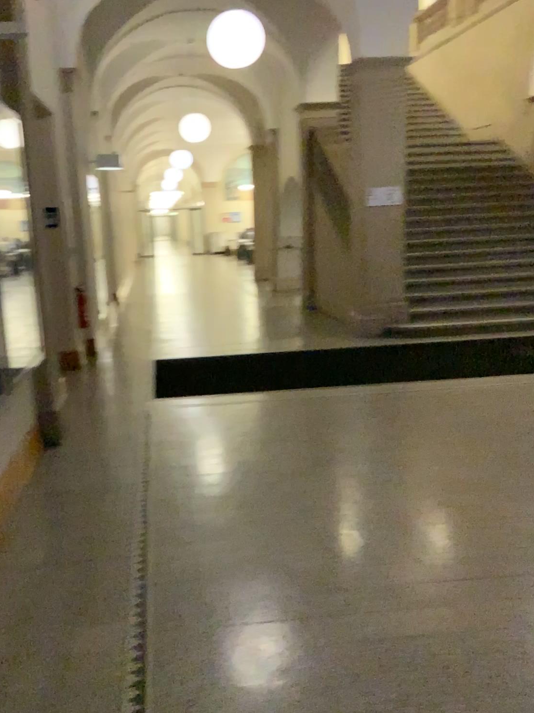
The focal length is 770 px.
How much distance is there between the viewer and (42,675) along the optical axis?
262cm

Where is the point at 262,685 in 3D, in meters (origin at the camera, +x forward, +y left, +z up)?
(2.54, 0.01, -1.09)

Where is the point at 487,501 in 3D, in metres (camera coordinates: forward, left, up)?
(4.14, -1.17, -0.77)

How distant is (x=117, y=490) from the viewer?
4416mm

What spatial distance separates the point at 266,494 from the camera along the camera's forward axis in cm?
432

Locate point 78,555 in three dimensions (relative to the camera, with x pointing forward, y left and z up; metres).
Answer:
(3.58, 0.89, -0.94)

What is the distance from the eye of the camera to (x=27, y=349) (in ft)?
13.4

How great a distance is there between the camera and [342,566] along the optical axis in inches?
135

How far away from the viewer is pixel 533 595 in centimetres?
312

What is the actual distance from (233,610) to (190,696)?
58 centimetres

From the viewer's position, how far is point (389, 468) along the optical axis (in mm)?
4714

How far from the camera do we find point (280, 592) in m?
3.19

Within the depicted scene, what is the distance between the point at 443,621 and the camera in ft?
9.64

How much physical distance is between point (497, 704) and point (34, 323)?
332 cm
